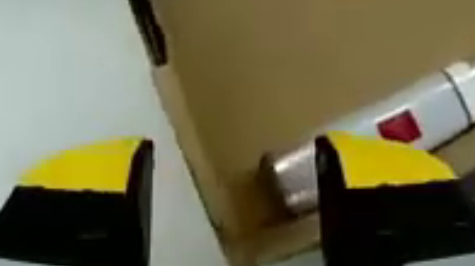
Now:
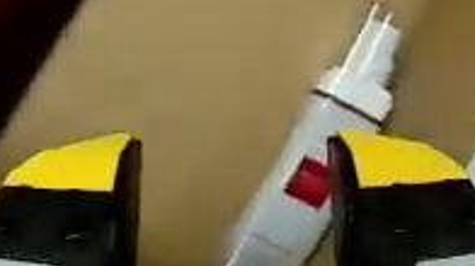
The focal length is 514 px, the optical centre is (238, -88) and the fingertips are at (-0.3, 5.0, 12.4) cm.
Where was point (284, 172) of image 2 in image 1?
[385, 113]
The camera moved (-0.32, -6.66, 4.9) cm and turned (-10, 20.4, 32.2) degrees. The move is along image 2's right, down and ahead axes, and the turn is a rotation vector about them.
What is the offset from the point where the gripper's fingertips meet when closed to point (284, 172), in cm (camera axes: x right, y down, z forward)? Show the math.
Match in image 1: (385, 113)
Lens distortion: too large to triangulate
Estimated depth: about 15.7 cm
Right of the camera: about 1.6 cm
Down from the camera: about 8.8 cm
From the fingertips = (right, down, depth) - fingertips = (1.6, 8.8, 15.7) - (-0.3, 5.0, 12.4) = (1.9, 3.8, 3.3) cm
Is that point where the fingertips would close? no
